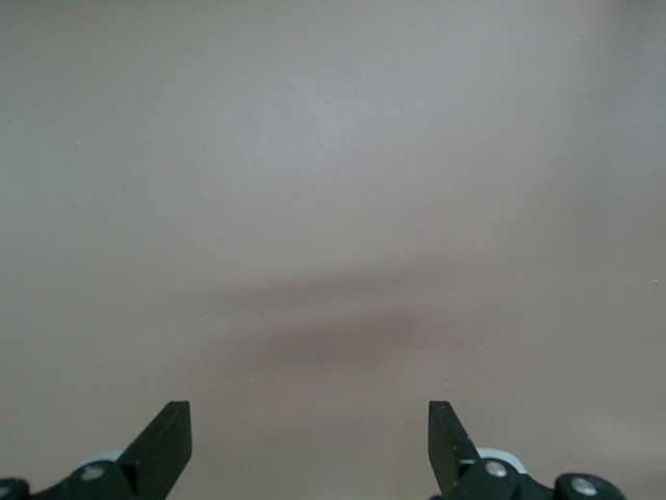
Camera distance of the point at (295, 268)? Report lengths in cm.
57.3 centimeters

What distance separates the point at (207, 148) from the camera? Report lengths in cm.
54.3 centimeters

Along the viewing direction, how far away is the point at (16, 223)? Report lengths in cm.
55.5 centimeters

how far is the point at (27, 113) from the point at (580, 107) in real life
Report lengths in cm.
74.0 centimeters

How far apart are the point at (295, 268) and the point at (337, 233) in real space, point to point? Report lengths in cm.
7.8 centimeters

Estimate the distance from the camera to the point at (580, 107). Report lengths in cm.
54.1 centimeters

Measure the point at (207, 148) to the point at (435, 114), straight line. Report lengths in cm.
31.0 centimeters

